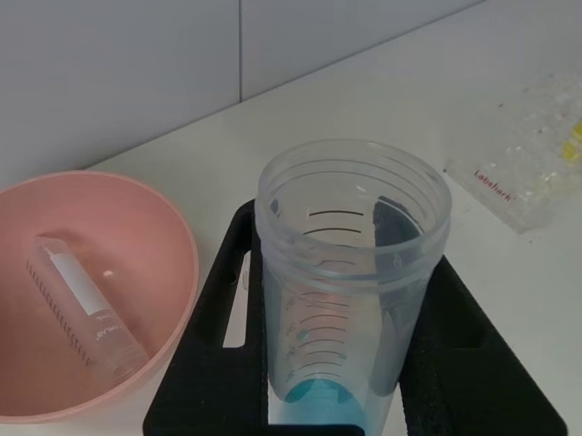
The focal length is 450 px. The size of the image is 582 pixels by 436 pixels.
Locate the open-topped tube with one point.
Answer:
(344,257)

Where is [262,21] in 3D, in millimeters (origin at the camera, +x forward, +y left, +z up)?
(392, 25, 173)

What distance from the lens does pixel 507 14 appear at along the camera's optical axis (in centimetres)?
59.2

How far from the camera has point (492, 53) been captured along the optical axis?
53.4 centimetres

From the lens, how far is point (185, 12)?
13.30 inches

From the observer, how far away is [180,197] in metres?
0.373

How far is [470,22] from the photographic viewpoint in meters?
0.573

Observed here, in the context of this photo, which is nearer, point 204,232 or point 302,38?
point 204,232

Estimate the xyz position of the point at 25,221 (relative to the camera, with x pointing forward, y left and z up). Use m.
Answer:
(0.283, 0.172, -0.002)

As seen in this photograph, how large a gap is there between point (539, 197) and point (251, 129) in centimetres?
26.8

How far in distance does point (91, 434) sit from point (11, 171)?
202mm

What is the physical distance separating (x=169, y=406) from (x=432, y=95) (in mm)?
474

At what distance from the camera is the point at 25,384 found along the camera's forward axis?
25.5cm

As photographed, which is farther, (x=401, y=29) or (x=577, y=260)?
(x=401, y=29)

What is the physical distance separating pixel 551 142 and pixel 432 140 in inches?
4.42

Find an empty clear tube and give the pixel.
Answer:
(82,311)

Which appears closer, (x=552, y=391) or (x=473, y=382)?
(x=473, y=382)

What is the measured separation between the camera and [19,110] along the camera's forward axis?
304mm

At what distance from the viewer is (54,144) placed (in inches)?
13.49
